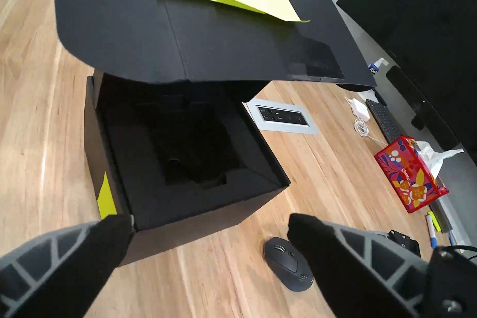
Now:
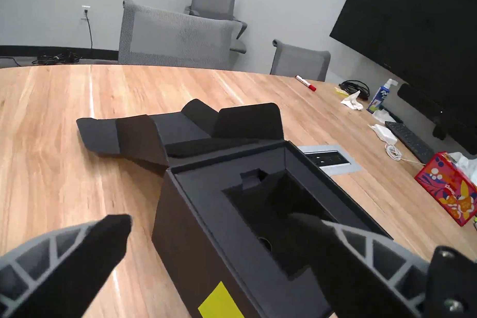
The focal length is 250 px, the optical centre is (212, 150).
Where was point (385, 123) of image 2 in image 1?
[366, 101]
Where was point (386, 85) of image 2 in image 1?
[377, 63]
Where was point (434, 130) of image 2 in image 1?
[414, 119]
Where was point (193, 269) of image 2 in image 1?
[98, 166]
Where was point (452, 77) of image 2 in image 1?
[444, 69]
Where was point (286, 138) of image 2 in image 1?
hidden
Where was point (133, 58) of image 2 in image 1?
out of view
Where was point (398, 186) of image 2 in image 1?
[351, 158]
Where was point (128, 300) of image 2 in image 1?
[49, 190]
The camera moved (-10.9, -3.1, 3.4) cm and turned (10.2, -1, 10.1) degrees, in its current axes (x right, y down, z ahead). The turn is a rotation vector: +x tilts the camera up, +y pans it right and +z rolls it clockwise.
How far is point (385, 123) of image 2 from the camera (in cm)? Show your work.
Same point in image 1: (366, 101)
Lens distortion: too large to triangulate
Estimated depth ≈ 110.6 cm
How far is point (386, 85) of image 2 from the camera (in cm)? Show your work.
Same point in image 1: (377, 63)
Lens distortion: too large to triangulate
Estimated depth ≈ 112.0 cm
